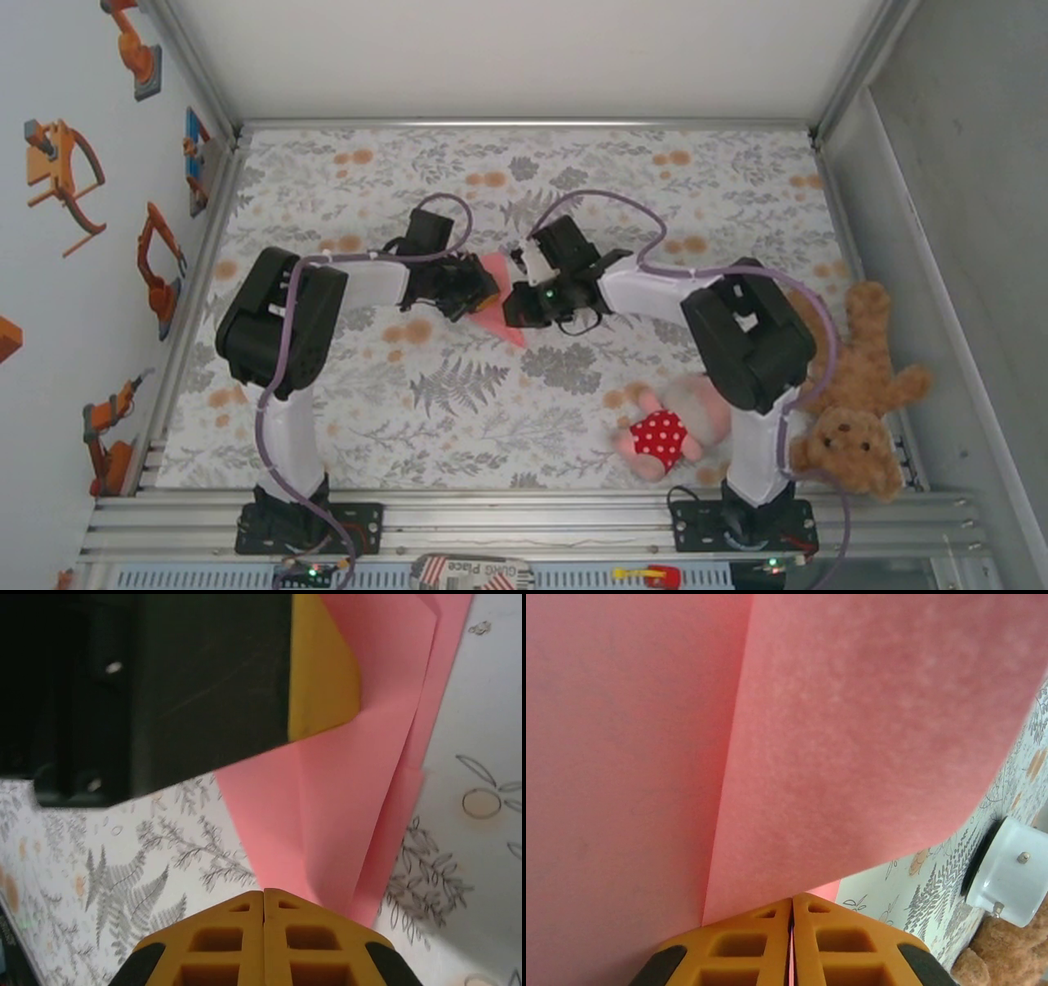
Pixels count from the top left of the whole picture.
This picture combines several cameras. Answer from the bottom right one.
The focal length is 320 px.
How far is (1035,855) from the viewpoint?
0.240m

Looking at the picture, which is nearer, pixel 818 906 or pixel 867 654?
pixel 867 654

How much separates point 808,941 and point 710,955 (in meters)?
0.020

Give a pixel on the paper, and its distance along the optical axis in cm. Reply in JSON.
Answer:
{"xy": [852, 740], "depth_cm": 5.1}

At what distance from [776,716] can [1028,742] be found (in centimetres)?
28.4

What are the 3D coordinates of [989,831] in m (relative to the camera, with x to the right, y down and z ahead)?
(0.179, 0.036, 0.277)

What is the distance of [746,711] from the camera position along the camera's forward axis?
0.054 metres

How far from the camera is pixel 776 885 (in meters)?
0.069

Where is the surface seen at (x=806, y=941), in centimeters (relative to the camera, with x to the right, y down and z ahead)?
(0.5, 3.1, 6.5)

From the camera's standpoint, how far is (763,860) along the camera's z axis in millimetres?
65

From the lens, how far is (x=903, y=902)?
0.173m

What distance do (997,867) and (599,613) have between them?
0.293 m

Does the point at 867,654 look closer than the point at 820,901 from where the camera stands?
Yes

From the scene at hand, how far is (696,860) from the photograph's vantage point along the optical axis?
6.5 cm

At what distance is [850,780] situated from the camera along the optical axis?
55 mm

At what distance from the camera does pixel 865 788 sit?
55mm

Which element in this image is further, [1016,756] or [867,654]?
[1016,756]

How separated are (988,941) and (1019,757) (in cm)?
35.6
